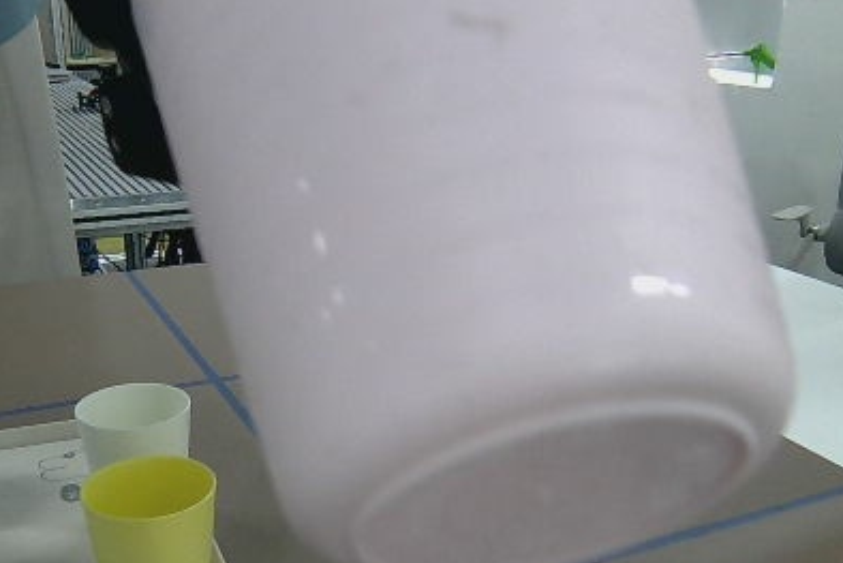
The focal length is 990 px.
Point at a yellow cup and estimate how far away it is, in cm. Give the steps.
Position in the image: (146, 531)
Opposite edges: (92, 552), (212, 528)
Size in pixels = sqrt((212 - 92)^2 + (552 - 528)^2) = 122 px
Physical size ≈ 6.7 cm
Distance = focal length * physical size / size in pixels = 990 * 6.7 / 122 = 54.4 cm
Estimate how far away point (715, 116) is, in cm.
16.5
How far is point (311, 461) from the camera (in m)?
0.155
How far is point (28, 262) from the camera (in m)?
1.779
